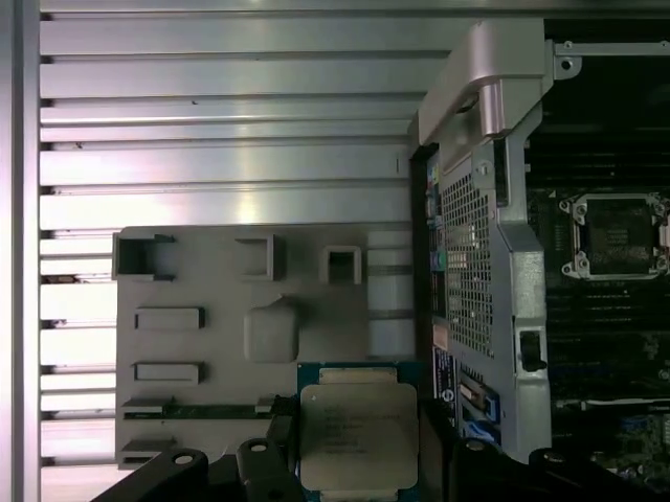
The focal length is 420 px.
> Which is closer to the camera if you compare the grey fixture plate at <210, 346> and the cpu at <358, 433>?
cpu
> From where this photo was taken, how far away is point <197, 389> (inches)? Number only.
14.1
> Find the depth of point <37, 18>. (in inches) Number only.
14.6
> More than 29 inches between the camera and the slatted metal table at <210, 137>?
no
